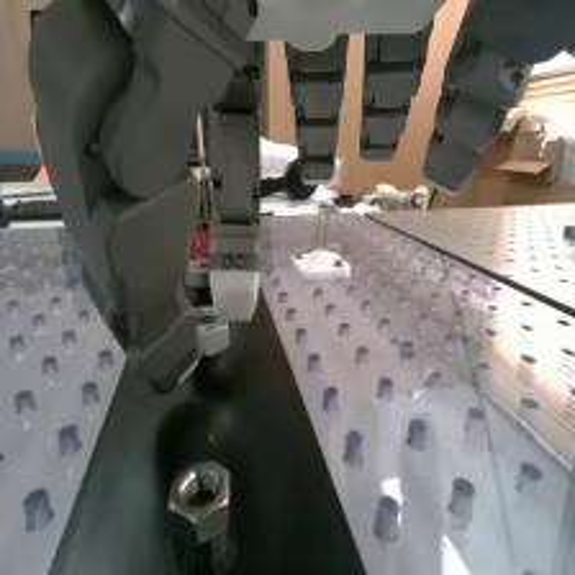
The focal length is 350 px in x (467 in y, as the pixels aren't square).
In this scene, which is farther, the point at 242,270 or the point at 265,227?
the point at 265,227

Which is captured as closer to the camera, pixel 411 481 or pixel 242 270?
pixel 411 481

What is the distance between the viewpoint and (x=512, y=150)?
8.963 feet

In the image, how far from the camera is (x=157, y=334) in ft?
0.304

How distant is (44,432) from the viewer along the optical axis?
0.129 m

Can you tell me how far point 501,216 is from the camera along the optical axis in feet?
1.617

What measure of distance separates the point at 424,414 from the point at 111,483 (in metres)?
0.108

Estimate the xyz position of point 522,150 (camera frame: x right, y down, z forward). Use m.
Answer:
(1.787, -0.793, 2.695)

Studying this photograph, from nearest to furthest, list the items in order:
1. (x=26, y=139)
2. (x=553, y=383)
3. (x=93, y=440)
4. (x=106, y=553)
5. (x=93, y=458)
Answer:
(x=106, y=553) < (x=93, y=458) < (x=93, y=440) < (x=553, y=383) < (x=26, y=139)

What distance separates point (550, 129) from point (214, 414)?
3.370 metres

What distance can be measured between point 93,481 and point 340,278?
197 millimetres

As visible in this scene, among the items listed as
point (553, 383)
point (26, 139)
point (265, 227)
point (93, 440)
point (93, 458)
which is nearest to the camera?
point (93, 458)

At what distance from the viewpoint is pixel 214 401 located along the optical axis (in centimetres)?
12.5

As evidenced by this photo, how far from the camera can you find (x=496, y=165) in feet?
9.336

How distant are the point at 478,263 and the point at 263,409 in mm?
253

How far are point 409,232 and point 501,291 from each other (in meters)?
0.174

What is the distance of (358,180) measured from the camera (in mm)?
2709

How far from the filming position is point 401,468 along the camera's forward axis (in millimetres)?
112

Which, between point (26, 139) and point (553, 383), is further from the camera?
point (26, 139)

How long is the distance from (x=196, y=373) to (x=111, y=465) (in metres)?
0.044

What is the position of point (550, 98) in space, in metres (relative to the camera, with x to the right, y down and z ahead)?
(1.992, -1.086, 2.680)

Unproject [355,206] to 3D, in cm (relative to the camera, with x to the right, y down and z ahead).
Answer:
(17.8, -16.6, 97.6)

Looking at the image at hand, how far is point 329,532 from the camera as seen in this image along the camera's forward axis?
0.084 metres
